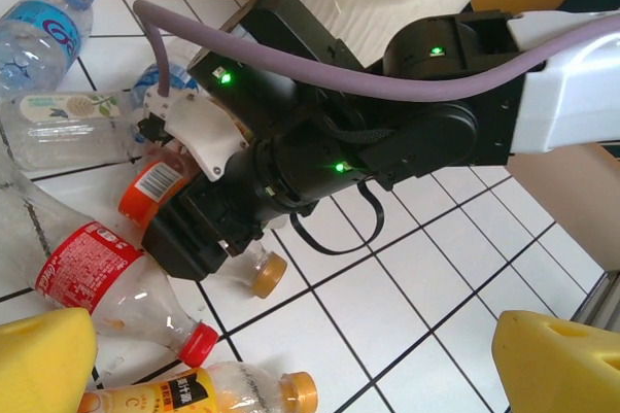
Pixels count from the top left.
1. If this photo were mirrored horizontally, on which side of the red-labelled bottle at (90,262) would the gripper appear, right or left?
left
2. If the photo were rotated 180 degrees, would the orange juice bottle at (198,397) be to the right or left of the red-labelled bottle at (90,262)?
left
